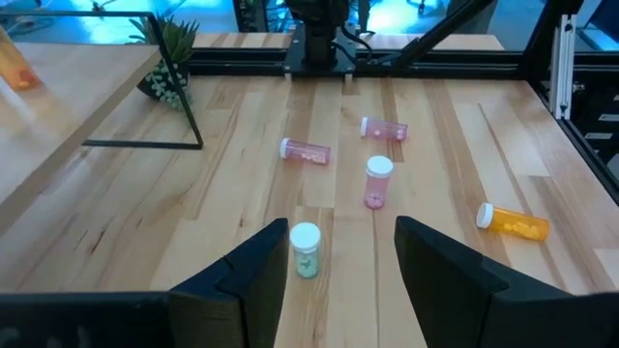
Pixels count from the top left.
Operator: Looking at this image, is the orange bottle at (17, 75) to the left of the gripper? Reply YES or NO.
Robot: YES
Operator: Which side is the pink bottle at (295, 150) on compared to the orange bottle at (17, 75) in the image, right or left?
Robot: right
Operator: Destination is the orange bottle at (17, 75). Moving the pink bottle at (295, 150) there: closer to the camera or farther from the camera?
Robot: closer
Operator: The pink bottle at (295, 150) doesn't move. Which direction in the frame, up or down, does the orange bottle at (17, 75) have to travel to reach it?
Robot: down
